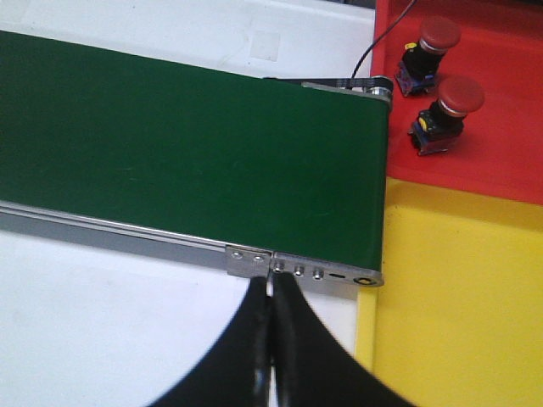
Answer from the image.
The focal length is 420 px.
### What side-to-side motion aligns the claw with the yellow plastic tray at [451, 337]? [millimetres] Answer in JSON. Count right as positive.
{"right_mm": 143}

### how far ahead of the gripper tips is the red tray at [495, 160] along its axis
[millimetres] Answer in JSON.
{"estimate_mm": 306}

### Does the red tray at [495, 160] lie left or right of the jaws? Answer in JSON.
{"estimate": "right"}

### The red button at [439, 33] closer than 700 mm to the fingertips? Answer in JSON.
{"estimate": true}

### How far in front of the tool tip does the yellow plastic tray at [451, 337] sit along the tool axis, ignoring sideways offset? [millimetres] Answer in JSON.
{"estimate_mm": 181}

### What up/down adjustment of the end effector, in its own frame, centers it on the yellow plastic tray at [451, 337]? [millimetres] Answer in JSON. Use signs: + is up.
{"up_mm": -157}

